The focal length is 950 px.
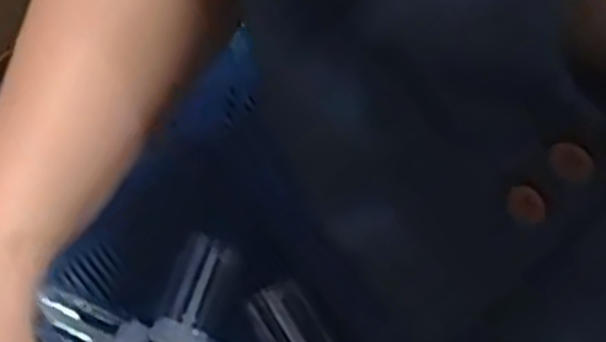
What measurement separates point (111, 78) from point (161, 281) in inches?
7.23

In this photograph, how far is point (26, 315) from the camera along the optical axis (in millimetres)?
304

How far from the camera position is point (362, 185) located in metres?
0.30

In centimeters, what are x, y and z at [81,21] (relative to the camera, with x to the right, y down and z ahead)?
(-8.6, -5.9, 36.5)

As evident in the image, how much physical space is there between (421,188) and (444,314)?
4.3 centimetres

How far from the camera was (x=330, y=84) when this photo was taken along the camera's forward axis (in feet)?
0.96

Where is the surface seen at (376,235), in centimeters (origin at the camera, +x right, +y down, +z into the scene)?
(2.3, 2.1, 30.9)

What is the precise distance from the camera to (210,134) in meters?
0.53

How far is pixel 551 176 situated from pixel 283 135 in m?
0.08

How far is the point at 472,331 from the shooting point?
0.30 meters

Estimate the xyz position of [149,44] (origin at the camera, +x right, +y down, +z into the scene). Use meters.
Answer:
(-0.060, -0.049, 0.368)

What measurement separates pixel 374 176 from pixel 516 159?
0.144ft

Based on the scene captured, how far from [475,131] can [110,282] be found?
0.948 ft

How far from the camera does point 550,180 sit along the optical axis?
0.27 meters

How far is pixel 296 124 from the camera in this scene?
30.5 centimetres

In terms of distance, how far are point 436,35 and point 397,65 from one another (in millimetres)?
19

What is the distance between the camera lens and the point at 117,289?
1.673 ft

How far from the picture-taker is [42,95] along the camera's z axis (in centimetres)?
35.3
